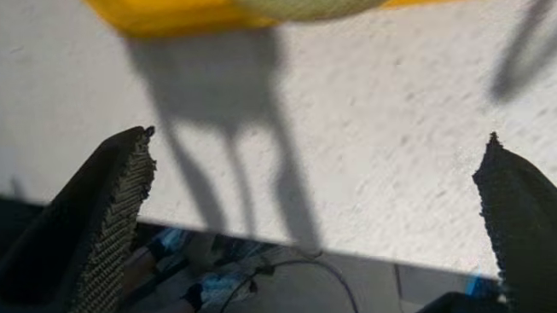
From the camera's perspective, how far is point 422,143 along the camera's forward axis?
10.84 inches

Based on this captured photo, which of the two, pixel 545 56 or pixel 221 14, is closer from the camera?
pixel 545 56

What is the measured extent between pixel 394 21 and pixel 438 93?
0.04 m

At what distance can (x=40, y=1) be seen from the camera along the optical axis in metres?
0.40

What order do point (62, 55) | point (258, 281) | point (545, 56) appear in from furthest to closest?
point (258, 281) > point (62, 55) > point (545, 56)

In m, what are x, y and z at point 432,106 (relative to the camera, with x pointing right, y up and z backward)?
(0.072, 0.023, -0.264)

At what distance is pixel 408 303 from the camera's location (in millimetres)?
1409

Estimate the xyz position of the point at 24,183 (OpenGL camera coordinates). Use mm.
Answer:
(-262, -28, -563)

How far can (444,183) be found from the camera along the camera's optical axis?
0.28 m

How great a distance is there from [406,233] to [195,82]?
157 millimetres

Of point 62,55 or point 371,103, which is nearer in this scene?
point 371,103

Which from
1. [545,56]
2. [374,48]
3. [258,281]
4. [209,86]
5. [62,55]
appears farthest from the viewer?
[258,281]

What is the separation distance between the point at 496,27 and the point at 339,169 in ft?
0.38

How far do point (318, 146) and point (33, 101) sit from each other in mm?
279

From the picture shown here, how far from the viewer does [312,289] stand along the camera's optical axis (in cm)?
161.3

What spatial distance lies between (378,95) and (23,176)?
41.8 cm

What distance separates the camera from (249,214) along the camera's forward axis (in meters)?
0.38

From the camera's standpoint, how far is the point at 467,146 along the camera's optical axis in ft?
0.86

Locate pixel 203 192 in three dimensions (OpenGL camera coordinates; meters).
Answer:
(-0.054, -0.026, -0.394)

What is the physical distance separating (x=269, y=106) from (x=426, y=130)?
0.09 metres

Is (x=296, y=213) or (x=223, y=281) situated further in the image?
(x=223, y=281)

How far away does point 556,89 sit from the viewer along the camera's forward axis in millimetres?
229

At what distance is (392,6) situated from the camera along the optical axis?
0.778 feet
